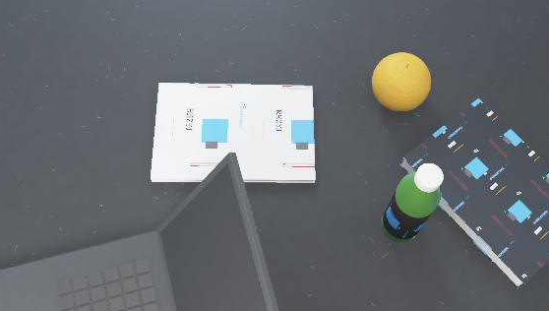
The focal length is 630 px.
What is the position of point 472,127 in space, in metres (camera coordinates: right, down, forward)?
(0.283, -0.040, 0.880)

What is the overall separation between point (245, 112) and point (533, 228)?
0.426 m

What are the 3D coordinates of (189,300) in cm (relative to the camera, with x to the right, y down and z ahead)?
(-9.9, 16.9, 74.0)

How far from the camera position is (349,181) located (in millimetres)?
866

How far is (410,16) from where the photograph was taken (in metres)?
0.991

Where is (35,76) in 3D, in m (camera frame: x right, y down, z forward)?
(-0.341, -0.114, 0.926)

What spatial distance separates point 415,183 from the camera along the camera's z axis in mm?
699

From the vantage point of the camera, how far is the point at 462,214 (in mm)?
823

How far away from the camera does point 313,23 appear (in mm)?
980

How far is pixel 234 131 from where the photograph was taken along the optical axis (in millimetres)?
885

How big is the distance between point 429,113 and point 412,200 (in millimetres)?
240

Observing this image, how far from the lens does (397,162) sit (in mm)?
880

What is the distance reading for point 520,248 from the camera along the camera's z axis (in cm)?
80.4

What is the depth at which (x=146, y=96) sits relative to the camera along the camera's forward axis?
36.06 inches
